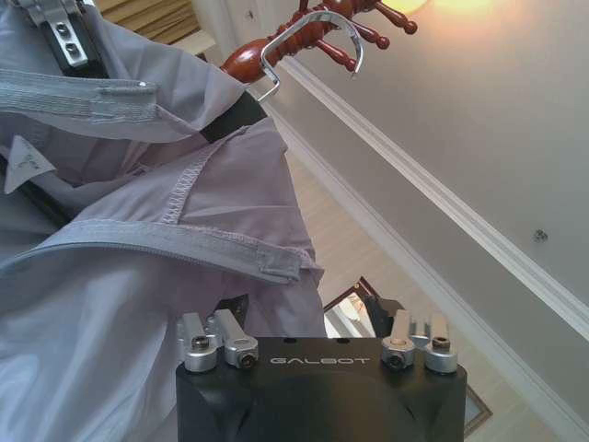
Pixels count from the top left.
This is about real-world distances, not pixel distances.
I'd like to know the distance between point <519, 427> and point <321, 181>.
306 cm
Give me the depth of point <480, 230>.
277 cm
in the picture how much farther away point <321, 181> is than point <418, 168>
135 cm
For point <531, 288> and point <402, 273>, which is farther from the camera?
point <402, 273>
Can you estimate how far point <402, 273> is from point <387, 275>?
15 cm
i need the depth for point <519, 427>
297 cm
